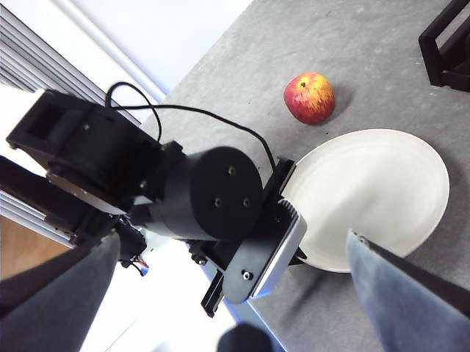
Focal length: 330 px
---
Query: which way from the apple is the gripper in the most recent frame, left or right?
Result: Left
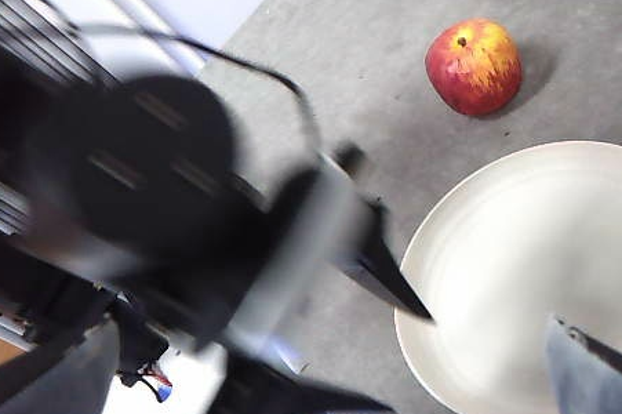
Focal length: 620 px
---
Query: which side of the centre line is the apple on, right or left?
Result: Right
